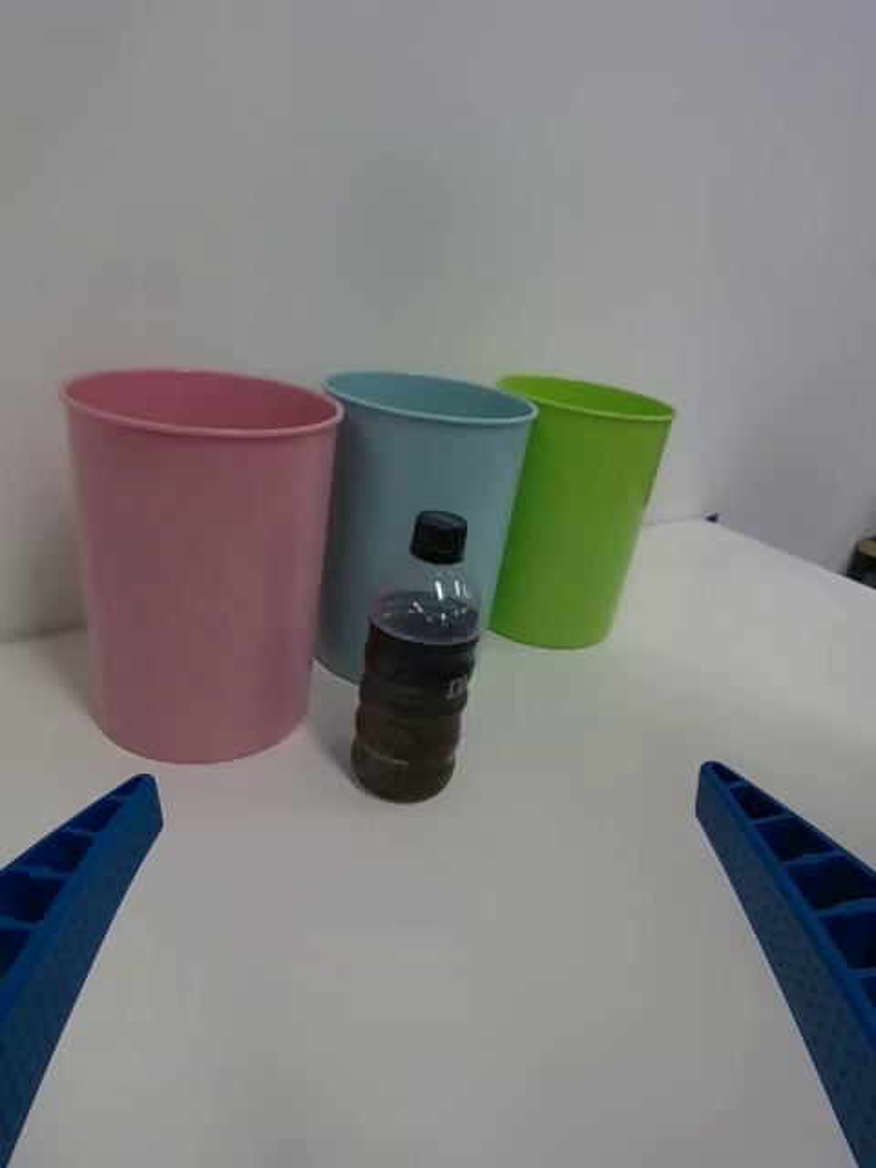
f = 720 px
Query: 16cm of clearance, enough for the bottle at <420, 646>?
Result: Yes.
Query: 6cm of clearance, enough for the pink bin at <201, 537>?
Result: No.
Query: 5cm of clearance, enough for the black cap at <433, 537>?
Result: Yes.
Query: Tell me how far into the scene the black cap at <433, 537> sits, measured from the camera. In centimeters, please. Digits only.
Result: 39.9
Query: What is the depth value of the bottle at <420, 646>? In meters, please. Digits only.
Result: 0.405
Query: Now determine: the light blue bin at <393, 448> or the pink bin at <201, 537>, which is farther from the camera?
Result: light blue bin
